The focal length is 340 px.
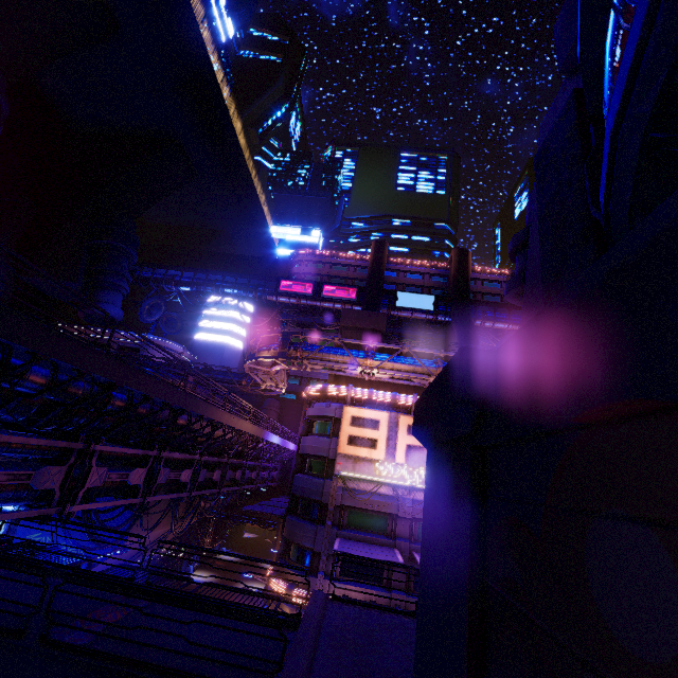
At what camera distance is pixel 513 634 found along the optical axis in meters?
3.03

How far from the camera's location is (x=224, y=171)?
230ft

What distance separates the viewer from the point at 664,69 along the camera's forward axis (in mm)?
1770

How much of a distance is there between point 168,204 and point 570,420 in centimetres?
9273

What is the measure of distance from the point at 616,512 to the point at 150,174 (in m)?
77.2

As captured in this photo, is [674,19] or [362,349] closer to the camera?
[674,19]

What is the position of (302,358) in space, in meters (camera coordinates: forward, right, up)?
(24.09, -2.60, -1.39)

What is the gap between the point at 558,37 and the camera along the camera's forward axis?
770 centimetres

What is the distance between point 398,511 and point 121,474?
57.3ft

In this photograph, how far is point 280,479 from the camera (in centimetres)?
4912

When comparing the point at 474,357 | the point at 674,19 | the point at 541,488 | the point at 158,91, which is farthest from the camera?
the point at 158,91

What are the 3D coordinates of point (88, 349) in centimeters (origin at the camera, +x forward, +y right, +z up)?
(1002, -740, -30)

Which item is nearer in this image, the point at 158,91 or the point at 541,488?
the point at 541,488

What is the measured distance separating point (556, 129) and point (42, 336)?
11.9 meters

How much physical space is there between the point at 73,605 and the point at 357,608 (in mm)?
7603

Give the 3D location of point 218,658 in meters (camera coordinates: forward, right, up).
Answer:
(7.61, -2.70, -7.17)

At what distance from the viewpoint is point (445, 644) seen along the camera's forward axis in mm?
4348

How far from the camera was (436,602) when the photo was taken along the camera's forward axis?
4.97 meters

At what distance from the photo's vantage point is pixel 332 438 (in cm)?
2569

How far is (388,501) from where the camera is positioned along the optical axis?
24.1 metres

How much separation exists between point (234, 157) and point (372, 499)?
2916 inches

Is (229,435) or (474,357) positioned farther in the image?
(229,435)

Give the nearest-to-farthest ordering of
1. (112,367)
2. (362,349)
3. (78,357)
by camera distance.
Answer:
(78,357) < (112,367) < (362,349)
